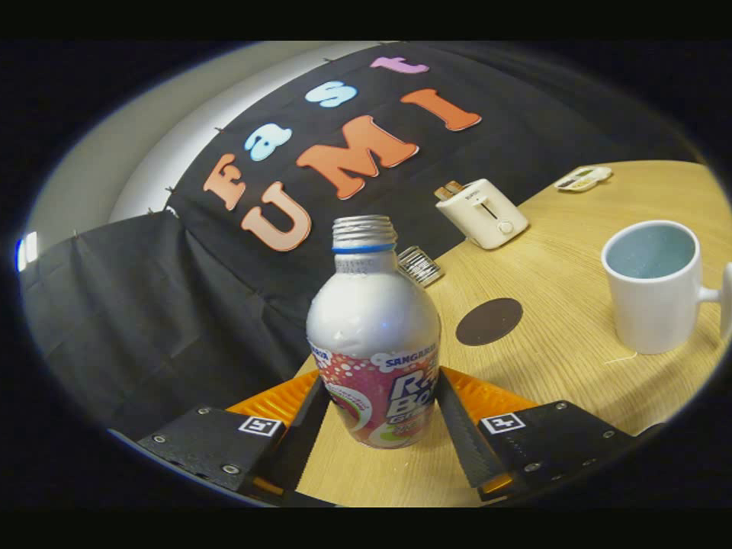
**Question:** I'd like the distance from the camera to the toaster at (x=483, y=213).
**Answer:** 48.2 cm

**Question:** What distance separates the surface at (x=381, y=154) from the camera?
**Answer:** 81.9 cm

**Question:** Distance of the surface at (x=255, y=156) from camera < 200 cm?
**Answer:** yep

**Question:** From where this photo was taken, how far away is the surface at (x=345, y=109)?
**Answer:** 75.4 cm

**Question:** Based on this photo, what's the distance between the toaster at (x=483, y=213) and the surface at (x=345, y=109)?
**Answer:** 71.8 cm

